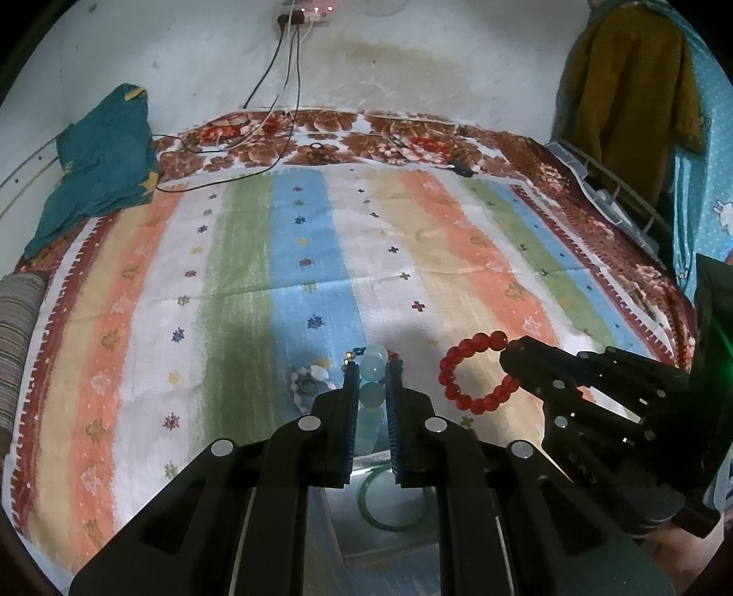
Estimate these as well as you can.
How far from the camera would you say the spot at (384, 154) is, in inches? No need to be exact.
29 in.

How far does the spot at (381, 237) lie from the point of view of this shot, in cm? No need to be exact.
48 cm.

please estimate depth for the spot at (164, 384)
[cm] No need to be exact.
26 cm.

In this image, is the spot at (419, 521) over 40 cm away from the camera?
No.

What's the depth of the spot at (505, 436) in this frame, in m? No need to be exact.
0.28 m.

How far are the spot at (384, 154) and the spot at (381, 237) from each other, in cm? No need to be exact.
41 cm.

